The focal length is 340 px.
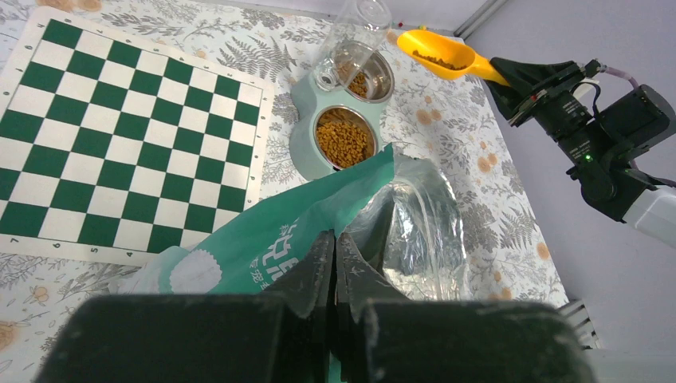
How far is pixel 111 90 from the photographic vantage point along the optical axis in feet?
1.547

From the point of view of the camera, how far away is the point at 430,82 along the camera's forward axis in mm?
795

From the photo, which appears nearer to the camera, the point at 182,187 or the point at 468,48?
the point at 182,187

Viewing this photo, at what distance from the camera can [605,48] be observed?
0.677 metres

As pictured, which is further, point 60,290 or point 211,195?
point 211,195

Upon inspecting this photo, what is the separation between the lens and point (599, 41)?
2.242 ft

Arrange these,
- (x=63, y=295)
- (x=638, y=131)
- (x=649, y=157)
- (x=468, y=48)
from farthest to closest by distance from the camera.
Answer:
(x=649, y=157) → (x=468, y=48) → (x=638, y=131) → (x=63, y=295)

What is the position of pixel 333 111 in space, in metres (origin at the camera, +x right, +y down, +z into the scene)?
(-0.010, -0.141, 0.579)

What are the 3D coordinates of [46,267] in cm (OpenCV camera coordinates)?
(-32.9, 8.1, 38.1)

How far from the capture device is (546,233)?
82.8 centimetres

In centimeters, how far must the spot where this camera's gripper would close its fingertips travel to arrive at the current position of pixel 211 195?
38.4

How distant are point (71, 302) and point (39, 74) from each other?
0.295 m

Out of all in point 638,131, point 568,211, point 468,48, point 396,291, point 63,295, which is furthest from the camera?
point 568,211

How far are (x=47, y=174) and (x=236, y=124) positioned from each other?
0.809ft

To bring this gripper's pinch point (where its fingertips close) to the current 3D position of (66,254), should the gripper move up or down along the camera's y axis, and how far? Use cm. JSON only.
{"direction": "down", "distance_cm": 5.0}

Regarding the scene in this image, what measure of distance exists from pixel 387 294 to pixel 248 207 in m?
0.448

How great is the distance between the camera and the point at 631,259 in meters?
0.691

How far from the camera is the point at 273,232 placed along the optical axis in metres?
0.185

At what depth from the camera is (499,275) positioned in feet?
2.281

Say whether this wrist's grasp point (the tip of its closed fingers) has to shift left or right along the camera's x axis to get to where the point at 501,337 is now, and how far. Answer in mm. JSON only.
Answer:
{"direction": "right", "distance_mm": 17}

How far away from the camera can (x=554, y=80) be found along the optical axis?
1.601ft

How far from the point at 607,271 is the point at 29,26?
1100 mm

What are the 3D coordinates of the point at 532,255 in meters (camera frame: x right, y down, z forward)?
(0.432, 0.135, 0.761)

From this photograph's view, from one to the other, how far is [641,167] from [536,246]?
249mm

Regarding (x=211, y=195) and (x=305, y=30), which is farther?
(x=305, y=30)

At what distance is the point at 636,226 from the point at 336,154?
421 millimetres

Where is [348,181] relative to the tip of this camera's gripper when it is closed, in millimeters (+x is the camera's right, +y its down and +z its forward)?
(7, -26, 23)
